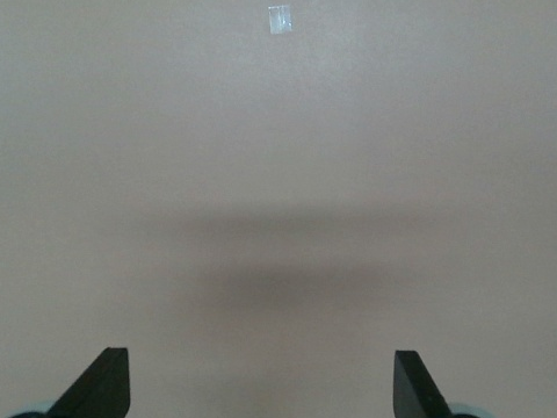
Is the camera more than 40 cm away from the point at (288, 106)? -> Yes
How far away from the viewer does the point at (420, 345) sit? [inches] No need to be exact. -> Somewhere near 23 in.
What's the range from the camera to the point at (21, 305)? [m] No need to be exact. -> Close to 0.60 m.
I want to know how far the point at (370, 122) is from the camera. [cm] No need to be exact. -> Looks like 53 cm.
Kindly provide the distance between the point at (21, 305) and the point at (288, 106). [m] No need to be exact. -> roughly 0.43 m
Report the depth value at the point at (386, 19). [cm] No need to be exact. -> 50 cm.
